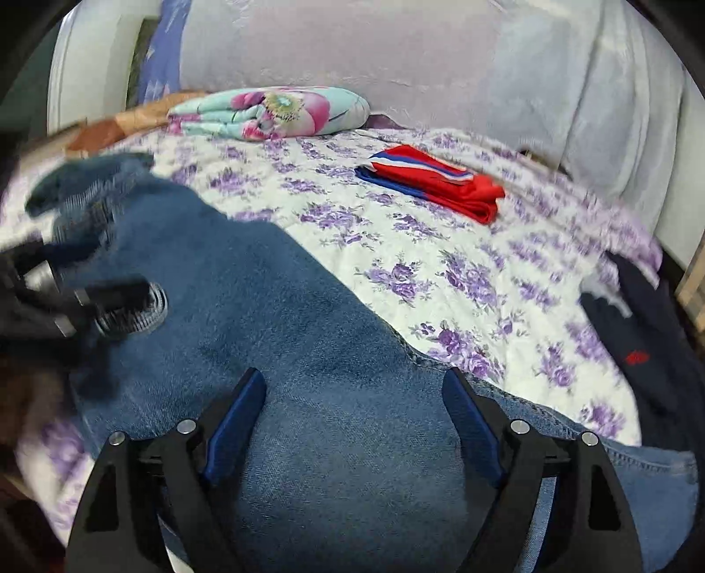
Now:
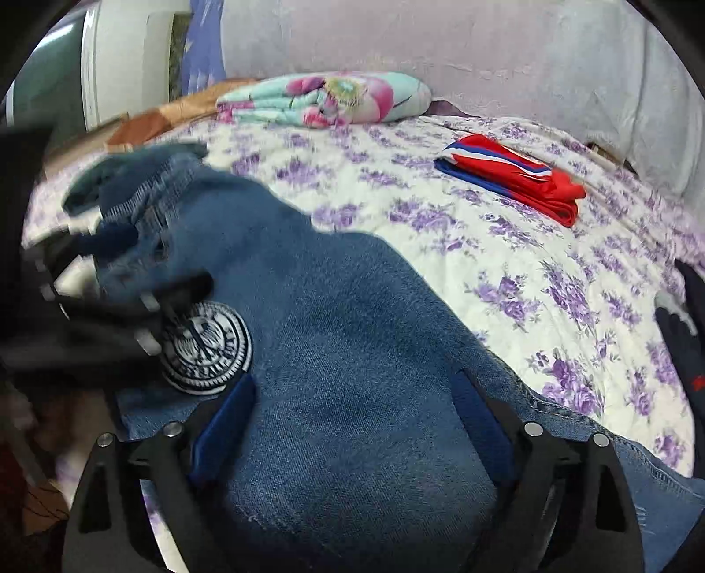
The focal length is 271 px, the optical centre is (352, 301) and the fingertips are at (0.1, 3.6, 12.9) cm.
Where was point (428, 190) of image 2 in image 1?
[342, 194]
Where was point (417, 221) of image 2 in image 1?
[325, 221]
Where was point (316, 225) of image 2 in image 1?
[235, 224]
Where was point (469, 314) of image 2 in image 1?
[357, 291]
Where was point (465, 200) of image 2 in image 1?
[376, 202]
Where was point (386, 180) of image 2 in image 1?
[305, 187]
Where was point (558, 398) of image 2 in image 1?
[443, 362]
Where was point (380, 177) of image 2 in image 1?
[301, 185]
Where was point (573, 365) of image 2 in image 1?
[464, 335]
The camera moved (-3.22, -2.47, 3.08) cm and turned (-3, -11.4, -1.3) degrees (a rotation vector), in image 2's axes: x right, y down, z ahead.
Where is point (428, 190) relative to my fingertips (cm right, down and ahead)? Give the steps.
In image 1: (342, 194)
Lens distortion: too large to triangulate
Depth by eye ≈ 28.5 cm
Right of the camera ≈ 8.7 cm
Down from the camera ≈ -12.8 cm
From the fingertips = (right, down, depth) - fingertips = (8.7, -12.8, 28.5) - (0.1, 3.6, 12.9) = (8.6, -16.4, 15.6) cm
Between the fingers? no
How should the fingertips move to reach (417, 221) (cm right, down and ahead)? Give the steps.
In image 1: (325, 221)
Lens distortion: too large to triangulate
Depth by eye ≈ 23.3 cm
Right of the camera ≈ 5.9 cm
Down from the camera ≈ -7.2 cm
From the fingertips = (right, down, depth) - fingertips = (5.9, -7.2, 23.3) - (0.1, 3.6, 12.9) = (5.8, -10.8, 10.4) cm
Between the fingers? no
